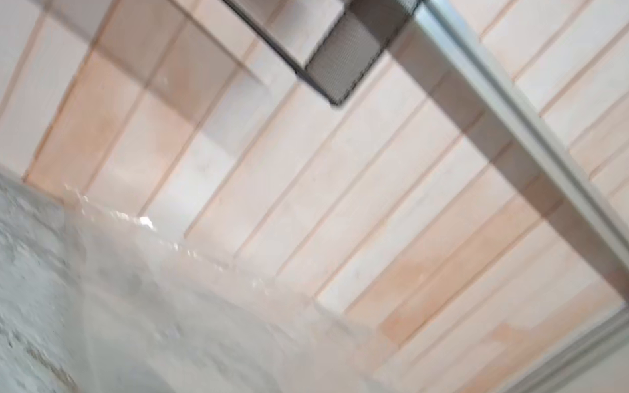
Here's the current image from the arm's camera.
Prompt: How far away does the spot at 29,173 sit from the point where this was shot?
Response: 45.4 cm, roughly.

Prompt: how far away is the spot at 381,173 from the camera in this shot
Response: The camera is 61.2 cm from the spot at 381,173.

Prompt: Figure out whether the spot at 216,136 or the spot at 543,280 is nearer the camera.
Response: I'd say the spot at 216,136.

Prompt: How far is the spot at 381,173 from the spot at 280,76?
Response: 17.9 cm

